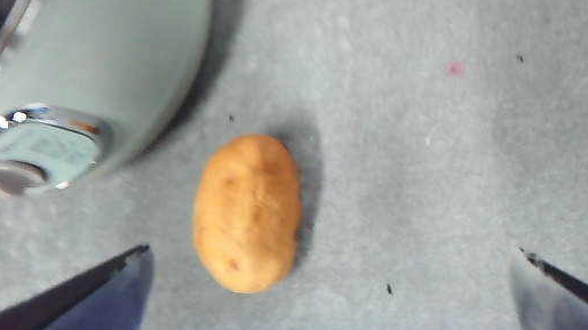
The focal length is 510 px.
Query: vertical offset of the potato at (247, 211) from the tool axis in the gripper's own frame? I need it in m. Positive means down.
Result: 0.059
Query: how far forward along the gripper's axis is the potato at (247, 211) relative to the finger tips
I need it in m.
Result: 0.143
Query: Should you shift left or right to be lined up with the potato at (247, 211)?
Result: left
